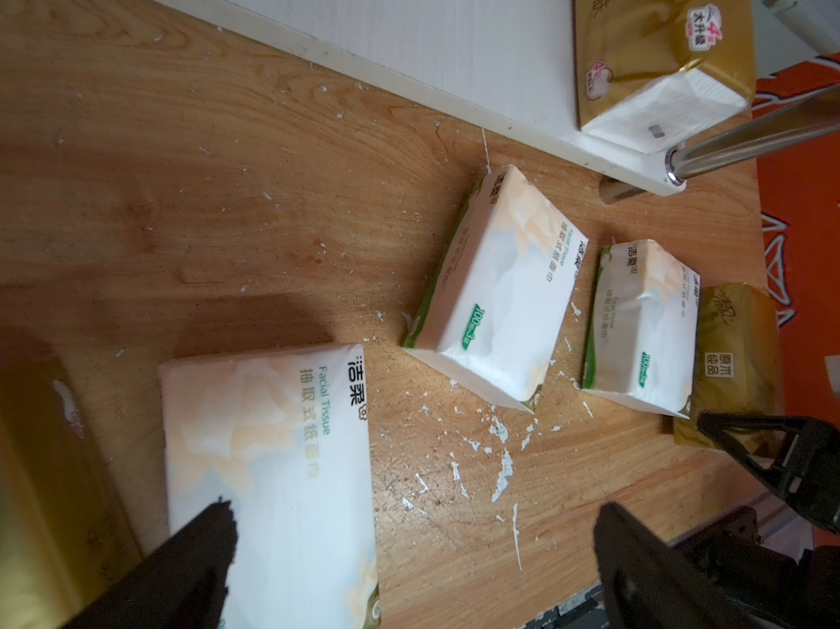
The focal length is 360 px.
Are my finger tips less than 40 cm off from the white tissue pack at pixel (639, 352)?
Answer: yes
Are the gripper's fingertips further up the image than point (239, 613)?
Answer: yes
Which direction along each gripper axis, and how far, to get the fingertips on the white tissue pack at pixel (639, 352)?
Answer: right by 18.9 cm, then down by 7.3 cm, then forward by 19.0 cm
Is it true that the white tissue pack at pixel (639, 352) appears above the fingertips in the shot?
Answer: yes
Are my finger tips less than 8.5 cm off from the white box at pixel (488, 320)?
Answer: no
